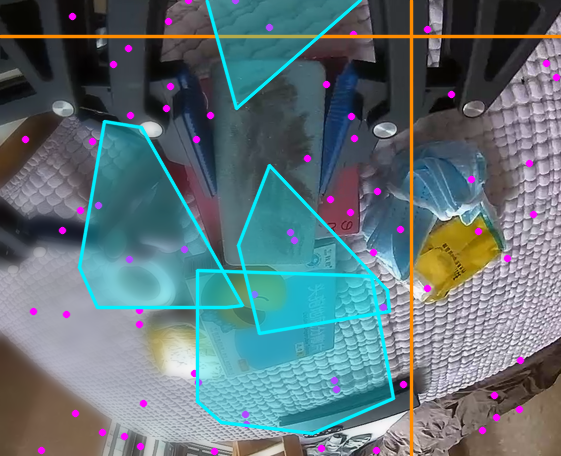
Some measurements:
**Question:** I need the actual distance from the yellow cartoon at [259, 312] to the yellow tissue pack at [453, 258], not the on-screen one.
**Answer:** They're about 118 millimeters apart.

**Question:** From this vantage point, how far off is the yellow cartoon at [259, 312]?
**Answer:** Close to 158 millimeters.

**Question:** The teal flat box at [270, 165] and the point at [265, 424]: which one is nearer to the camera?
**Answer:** I'd say the teal flat box at [270, 165].

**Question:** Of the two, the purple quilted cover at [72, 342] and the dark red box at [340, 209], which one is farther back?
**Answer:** I think the purple quilted cover.

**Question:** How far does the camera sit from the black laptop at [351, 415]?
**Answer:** About 279 millimeters.

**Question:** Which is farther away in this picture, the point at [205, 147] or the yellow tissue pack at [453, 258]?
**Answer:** I'd go with the yellow tissue pack at [453, 258].

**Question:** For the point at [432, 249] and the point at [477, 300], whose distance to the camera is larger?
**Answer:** Probably the point at [477, 300].

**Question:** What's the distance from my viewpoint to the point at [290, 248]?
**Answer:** Looks like 127 millimeters.

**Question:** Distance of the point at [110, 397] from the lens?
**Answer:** About 296 millimeters from the camera.

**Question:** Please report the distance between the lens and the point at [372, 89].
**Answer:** That's 71 millimeters.

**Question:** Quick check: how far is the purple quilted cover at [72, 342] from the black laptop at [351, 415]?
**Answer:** About 307 millimeters, straight-line.

